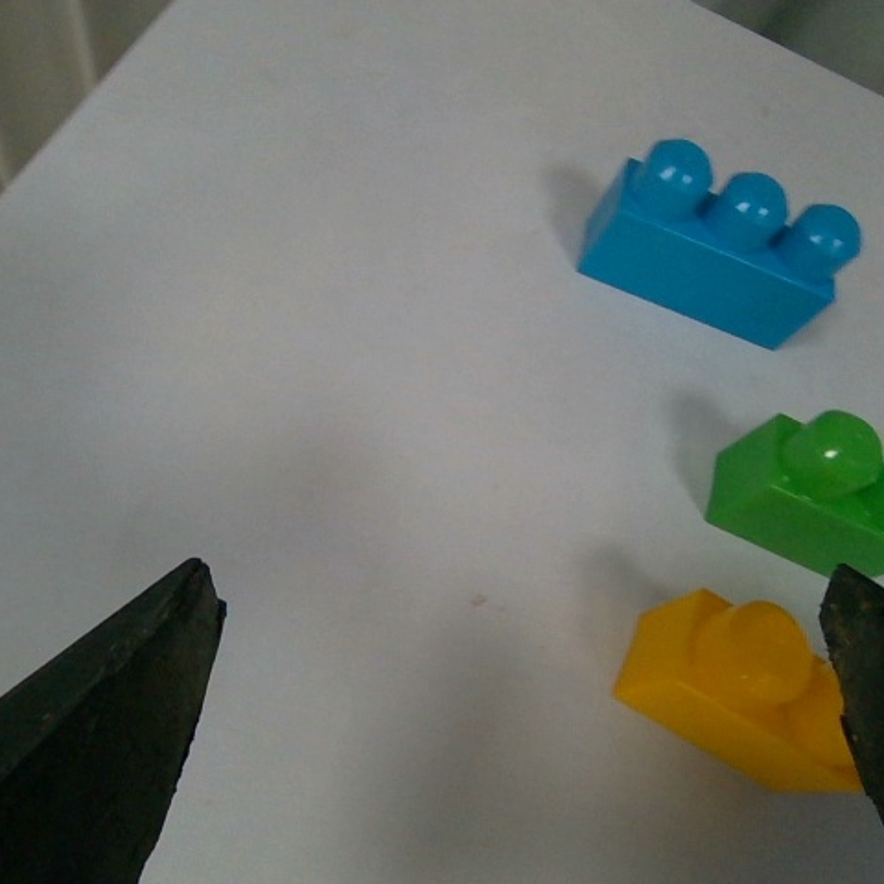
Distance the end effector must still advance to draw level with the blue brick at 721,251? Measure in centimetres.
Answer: 19.7cm in the pointing direction.
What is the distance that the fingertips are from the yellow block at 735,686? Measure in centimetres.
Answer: It's 11.6cm.
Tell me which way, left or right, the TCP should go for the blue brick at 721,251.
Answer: Easy: right.
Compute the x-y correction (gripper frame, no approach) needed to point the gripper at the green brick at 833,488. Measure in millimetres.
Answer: In the gripper frame, pointing the fingers straight at the green brick at 833,488 calls for a shift of 114mm right and 59mm down.
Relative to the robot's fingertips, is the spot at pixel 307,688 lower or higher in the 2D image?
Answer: In the 2D image, the spot at pixel 307,688 appears lower than the robot's fingertips.
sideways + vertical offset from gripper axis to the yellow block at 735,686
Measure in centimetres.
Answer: To line the gripper up with the yellow block at 735,686 in its own frame, it should move 6.5cm right and 7.9cm down.
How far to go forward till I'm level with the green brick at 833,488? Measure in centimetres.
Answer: 11.6cm or so.
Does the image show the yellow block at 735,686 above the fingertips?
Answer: No.
